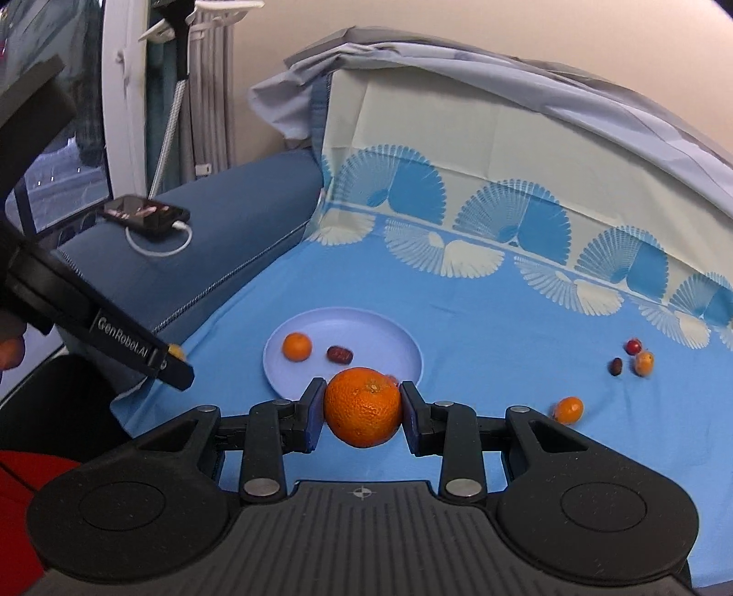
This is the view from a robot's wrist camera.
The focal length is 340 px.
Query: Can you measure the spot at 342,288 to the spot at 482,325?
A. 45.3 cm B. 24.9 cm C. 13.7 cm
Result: B.
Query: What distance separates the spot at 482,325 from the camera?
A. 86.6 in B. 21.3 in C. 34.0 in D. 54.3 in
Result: B.
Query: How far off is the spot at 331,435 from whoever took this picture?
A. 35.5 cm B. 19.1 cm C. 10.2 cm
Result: A.
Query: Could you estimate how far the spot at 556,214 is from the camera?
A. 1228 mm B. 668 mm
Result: B.
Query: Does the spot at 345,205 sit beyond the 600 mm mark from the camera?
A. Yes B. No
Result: A.
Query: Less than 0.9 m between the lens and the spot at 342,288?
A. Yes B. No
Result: A.
